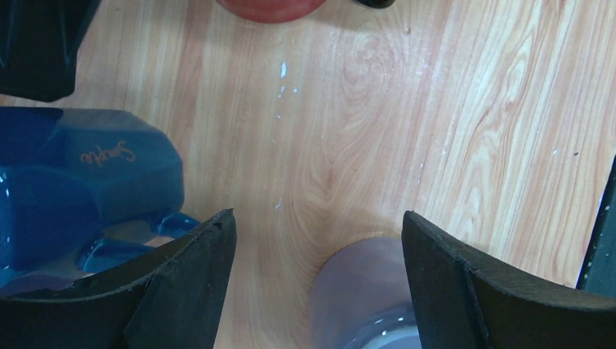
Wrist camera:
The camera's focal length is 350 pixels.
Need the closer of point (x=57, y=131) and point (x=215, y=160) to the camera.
point (x=57, y=131)

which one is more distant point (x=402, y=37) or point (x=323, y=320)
point (x=402, y=37)

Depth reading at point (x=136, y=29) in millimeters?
206 millimetres

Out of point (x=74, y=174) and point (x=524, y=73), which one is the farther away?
point (x=524, y=73)

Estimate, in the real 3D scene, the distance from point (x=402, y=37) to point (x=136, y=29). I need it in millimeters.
154 millimetres

